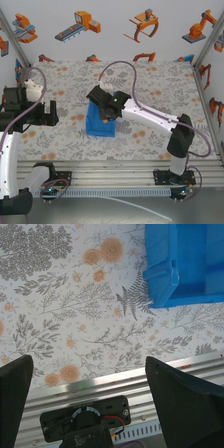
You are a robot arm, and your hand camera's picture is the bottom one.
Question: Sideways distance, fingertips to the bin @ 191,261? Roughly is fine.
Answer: 21 centimetres to the right

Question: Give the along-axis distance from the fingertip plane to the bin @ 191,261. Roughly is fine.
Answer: roughly 28 centimetres

